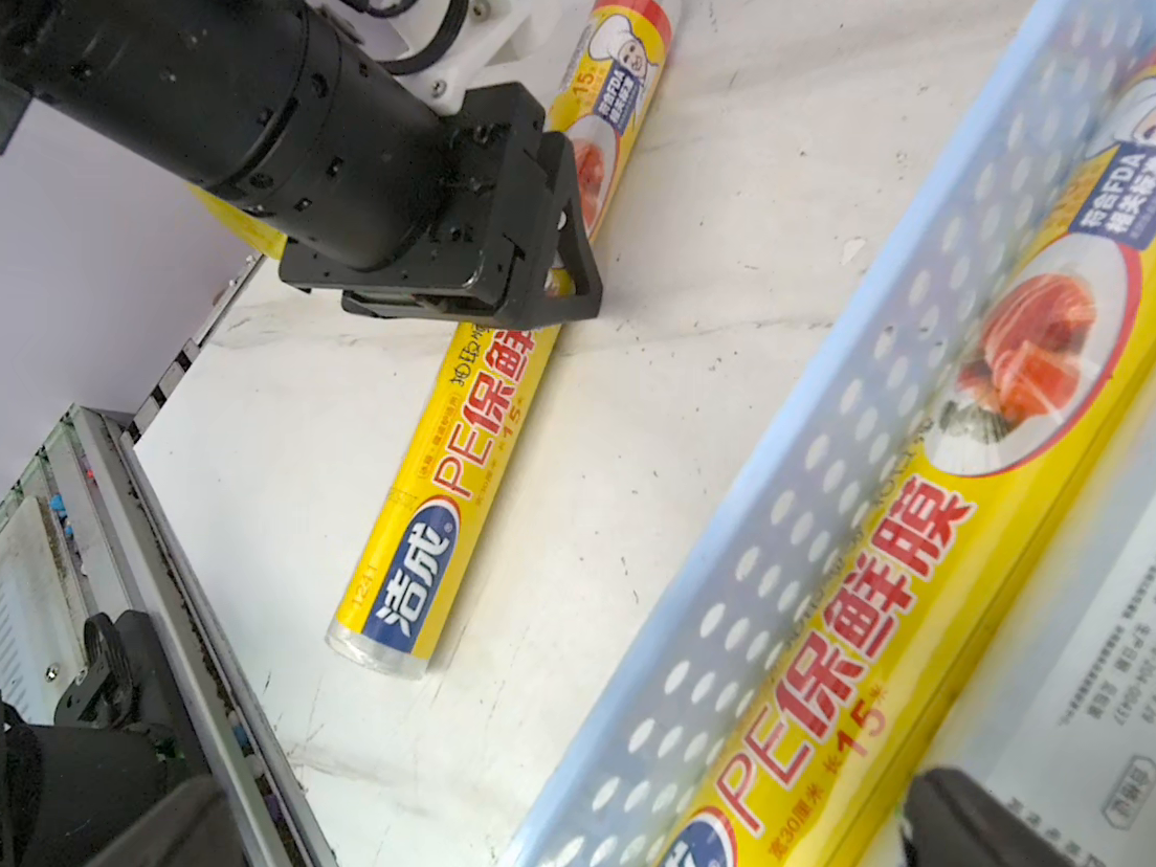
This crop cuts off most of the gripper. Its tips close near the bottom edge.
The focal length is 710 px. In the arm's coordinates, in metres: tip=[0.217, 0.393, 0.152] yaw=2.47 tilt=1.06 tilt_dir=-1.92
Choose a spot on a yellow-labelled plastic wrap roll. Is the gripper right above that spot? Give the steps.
Yellow-labelled plastic wrap roll: at (818, 762)
Going straight down, the gripper lands at: (763, 827)
Error right in the image ~ 0.015 m
Error up in the image ~ 0.012 m
Image right, in the arm's axes = (cos(yaw), sin(yaw)) = (cos(2.47), sin(2.47)) = (-0.783, 0.622)
Image up, in the arm's axes = (-sin(yaw), cos(yaw)) = (-0.622, -0.783)
Move = error right * image right + error up * image up = 0.015 * (-0.783, 0.622) + 0.012 * (-0.622, -0.783) = (-0.019, 0.000) m
Goal = tip + move = (0.217, 0.393) + (-0.019, 0.000) = (0.198, 0.393) m
Distance to move = sqrt((-0.019)**2 + 0.000**2) = 0.019 m
Lined up (within 0.02 m)? 0.019 < 0.02, so yes
